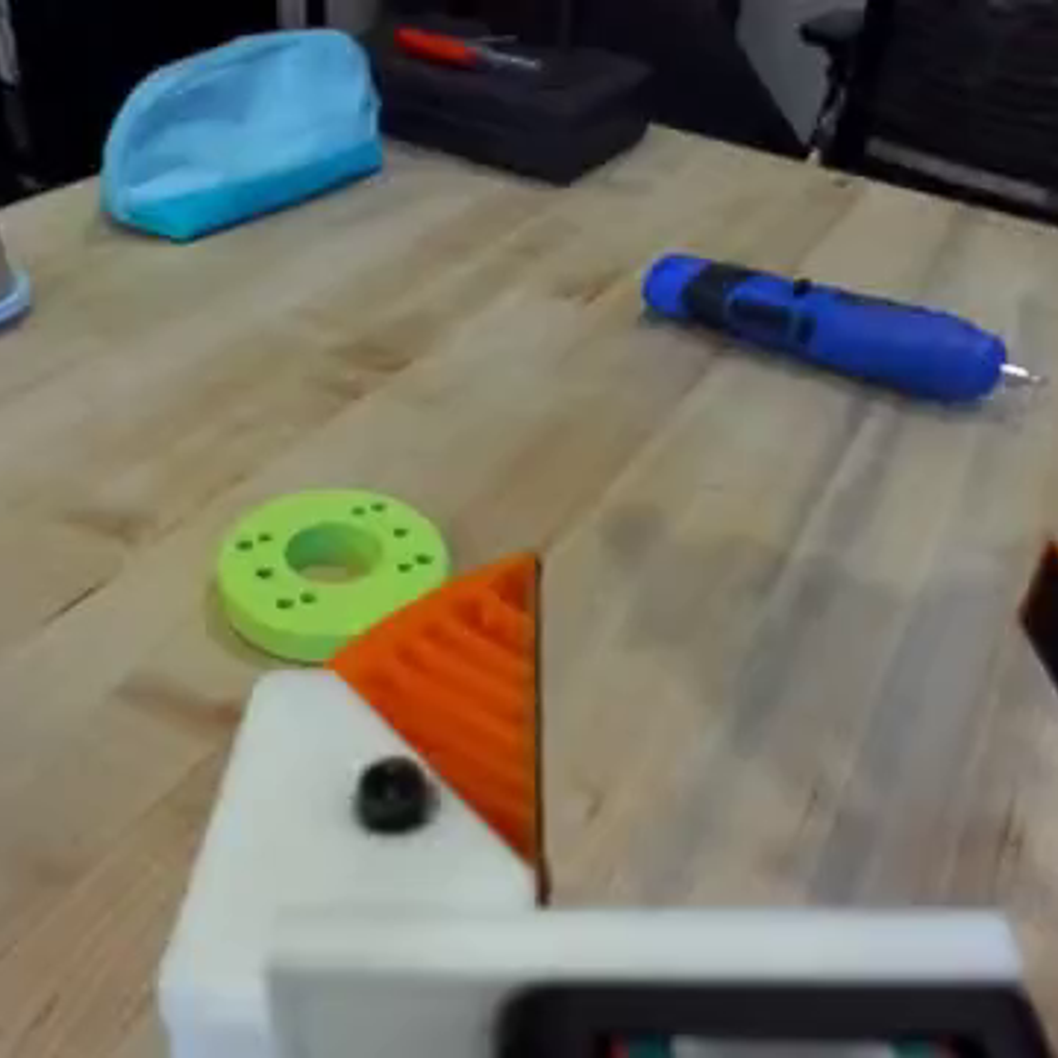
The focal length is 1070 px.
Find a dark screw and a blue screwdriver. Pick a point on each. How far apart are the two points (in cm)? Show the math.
Dark screw: at (395, 803), depth ≈ 14.3 cm
Blue screwdriver: at (891, 342), depth ≈ 57.3 cm
Gap in the image plane ≈ 25.6 cm
Depth gap = 57.3 - 14.3 = 43.0 cm
Distance = sqrt(gap in the image plane^2 + depth gap^2) = sqrt(25.6^2 + 43.0^2) = 50.0 cm
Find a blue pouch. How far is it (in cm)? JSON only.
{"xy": [245, 130], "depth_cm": 68.6}
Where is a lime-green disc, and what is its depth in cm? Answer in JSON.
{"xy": [330, 556], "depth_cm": 43.3}
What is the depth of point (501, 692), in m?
0.17
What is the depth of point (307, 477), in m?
0.48
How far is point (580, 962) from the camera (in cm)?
11.2
